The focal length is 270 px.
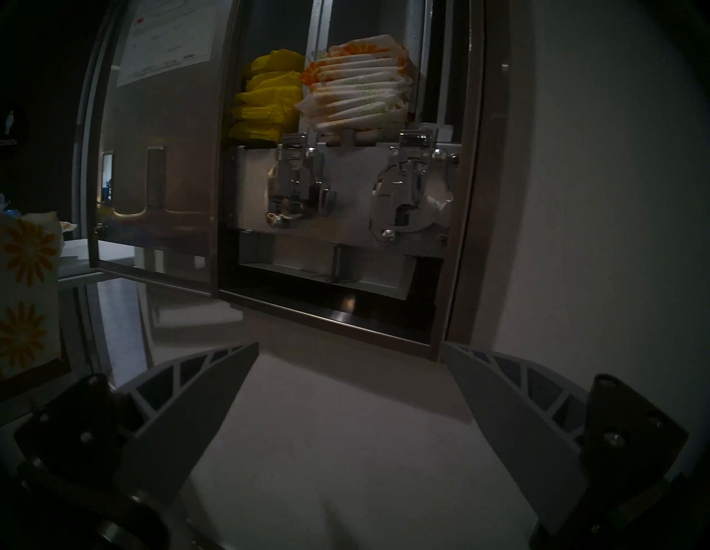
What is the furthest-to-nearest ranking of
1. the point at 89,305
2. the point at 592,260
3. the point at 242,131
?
the point at 89,305 → the point at 242,131 → the point at 592,260

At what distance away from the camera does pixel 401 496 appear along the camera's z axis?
0.34 metres

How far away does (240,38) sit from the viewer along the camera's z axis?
0.931 feet

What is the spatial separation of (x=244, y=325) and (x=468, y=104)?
39.5 centimetres

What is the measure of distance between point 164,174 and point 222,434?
0.47 metres

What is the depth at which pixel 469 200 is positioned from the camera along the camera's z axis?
0.22 metres

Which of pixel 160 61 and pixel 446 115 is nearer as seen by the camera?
pixel 446 115

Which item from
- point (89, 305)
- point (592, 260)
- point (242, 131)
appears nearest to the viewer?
point (592, 260)

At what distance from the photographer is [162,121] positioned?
1.100 feet

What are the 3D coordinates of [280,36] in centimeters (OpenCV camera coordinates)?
(-8.5, -28.5, 28.3)

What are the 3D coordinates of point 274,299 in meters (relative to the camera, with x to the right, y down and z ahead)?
(-0.091, 0.032, 0.318)

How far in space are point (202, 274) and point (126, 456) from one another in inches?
16.79

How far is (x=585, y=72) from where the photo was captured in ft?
0.63

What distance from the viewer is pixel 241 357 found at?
94 millimetres

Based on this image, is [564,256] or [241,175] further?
[241,175]

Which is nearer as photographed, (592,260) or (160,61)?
(592,260)

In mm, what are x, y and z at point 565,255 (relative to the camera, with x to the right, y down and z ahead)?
(204, -16, 233)

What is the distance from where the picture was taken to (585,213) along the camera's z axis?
22.0cm

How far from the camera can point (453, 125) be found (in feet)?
0.75

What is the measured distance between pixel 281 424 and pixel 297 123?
426 mm

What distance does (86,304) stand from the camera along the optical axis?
1.36 metres

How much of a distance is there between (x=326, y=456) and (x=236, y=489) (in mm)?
298

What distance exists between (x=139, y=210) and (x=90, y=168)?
162 mm
